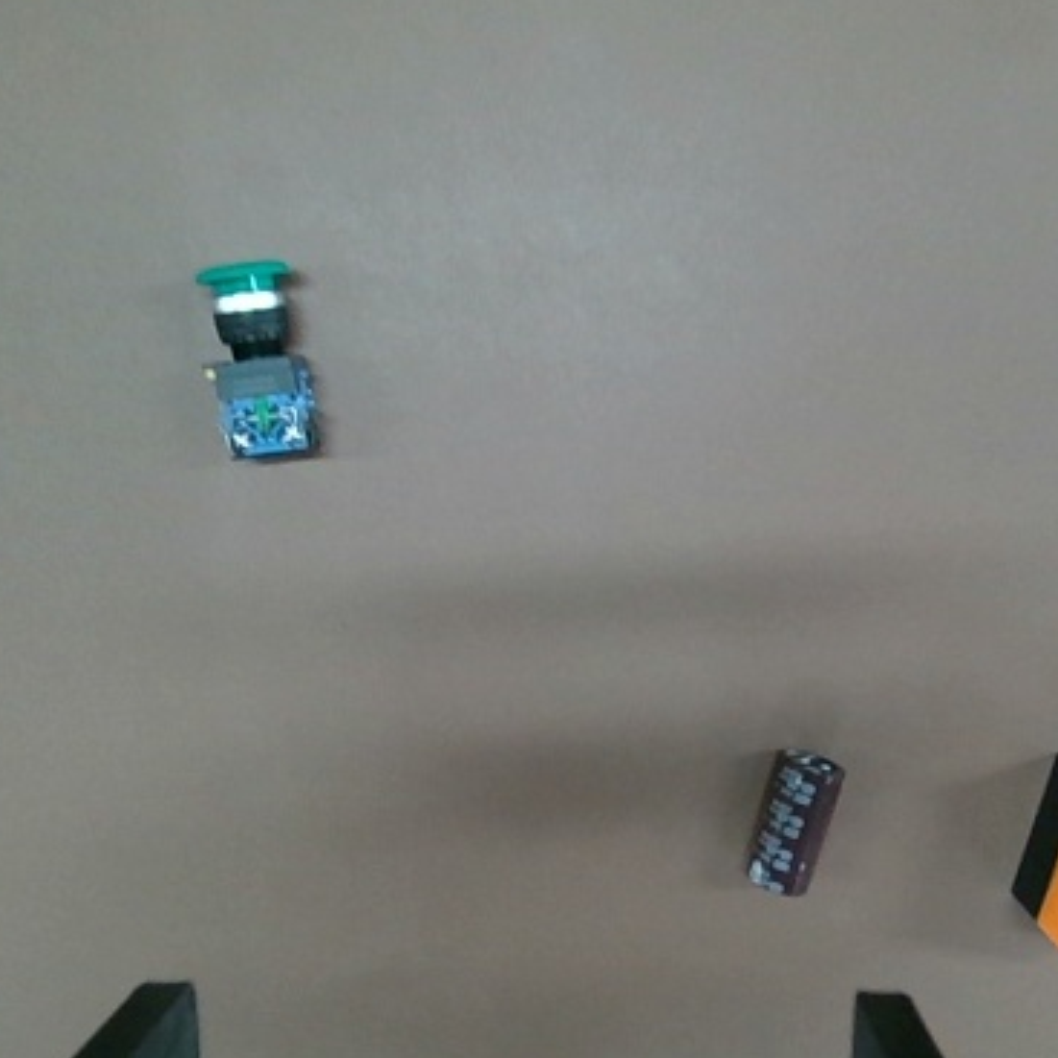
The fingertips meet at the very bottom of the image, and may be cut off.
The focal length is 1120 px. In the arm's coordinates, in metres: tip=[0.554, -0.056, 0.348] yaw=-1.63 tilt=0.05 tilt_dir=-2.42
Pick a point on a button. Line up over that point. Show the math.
Button: at (255, 364)
Spot straight below the gripper: (550, 626)
Error right in the image ≈ -0.118 m
Error up in the image ≈ 0.116 m
Image right, in the arm's axes = (cos(yaw), sin(yaw)) = (cos(-1.63), sin(-1.63)) = (-0.059, -0.998)
Image up, in the arm's axes = (-sin(yaw), cos(yaw)) = (0.998, -0.059)
Move = error right × image right + error up × image up = -0.118 × (-0.059, -0.998) + 0.116 × (0.998, -0.059) = (0.123, 0.111) m
Target = tip + move = (0.554, -0.056) + (0.123, 0.111) = (0.677, 0.055) m
Length of the move = √(0.123² + 0.111²) = 0.166 m
Lined up to begin with (within 0.02 m)? 0.166 ≥ 0.02, so no
